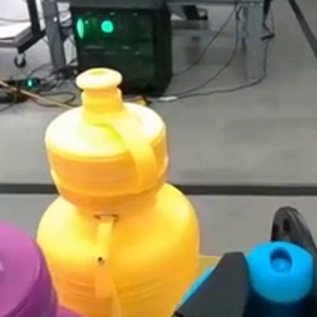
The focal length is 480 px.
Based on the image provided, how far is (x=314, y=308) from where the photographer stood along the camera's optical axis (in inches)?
3.43

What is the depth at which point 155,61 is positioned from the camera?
2.730 meters

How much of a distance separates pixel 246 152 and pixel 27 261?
2164 millimetres

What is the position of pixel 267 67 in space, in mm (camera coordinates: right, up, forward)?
(721, 598, 3178)

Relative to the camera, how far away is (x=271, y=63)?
3.232 m

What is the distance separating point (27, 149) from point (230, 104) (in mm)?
1084

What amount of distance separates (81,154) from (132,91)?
268.6 centimetres

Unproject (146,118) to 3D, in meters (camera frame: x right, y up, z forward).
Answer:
(-0.004, 0.016, 0.200)

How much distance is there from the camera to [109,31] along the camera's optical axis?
2701 millimetres

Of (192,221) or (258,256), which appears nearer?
(258,256)

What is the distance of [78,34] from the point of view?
2.745 meters

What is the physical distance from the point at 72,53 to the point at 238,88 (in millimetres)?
1042

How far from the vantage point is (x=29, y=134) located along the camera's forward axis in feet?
8.068

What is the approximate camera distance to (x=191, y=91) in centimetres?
286.7

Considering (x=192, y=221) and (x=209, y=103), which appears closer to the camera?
(x=192, y=221)

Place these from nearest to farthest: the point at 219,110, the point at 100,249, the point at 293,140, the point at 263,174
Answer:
the point at 100,249
the point at 263,174
the point at 293,140
the point at 219,110

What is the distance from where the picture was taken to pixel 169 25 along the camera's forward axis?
108.99 inches

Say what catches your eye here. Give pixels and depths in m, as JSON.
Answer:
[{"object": "yellow bottle", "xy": [118, 206], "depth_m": 0.195}, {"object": "blue bottle", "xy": [277, 280], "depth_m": 0.096}]
